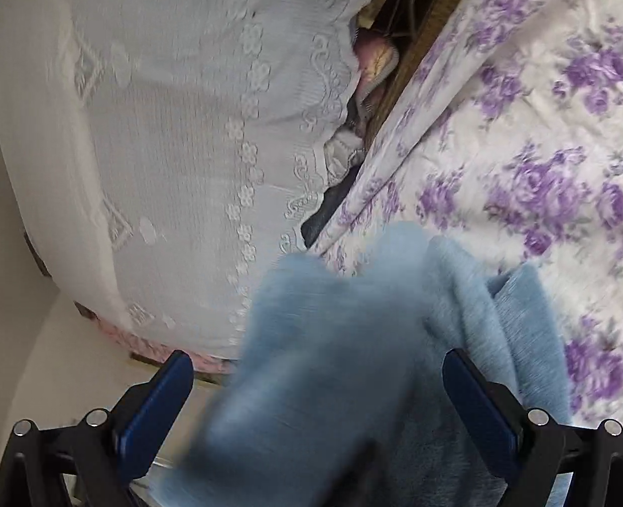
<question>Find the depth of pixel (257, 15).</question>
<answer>33.2 cm.</answer>
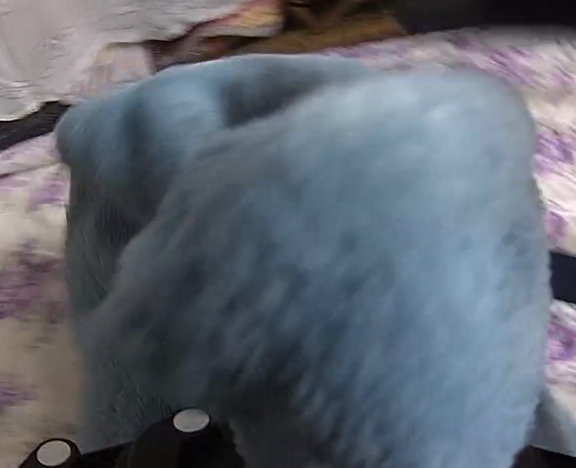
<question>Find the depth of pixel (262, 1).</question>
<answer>48.2 cm.</answer>
